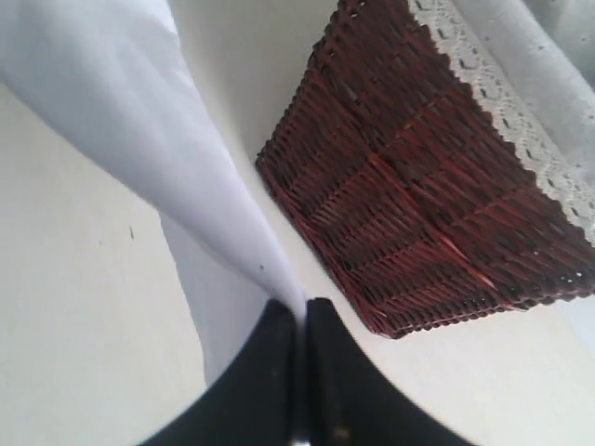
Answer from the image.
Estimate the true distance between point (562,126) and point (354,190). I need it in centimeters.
I'd say 20.6 cm.

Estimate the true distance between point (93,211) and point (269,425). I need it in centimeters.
I'd say 47.7 cm.

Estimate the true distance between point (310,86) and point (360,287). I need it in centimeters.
I'd say 24.3 cm.

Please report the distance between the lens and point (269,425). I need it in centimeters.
Roughly 6.5 cm.

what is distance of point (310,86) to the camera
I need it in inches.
Around 16.9 in.

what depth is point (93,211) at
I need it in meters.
Estimated at 0.492 m.

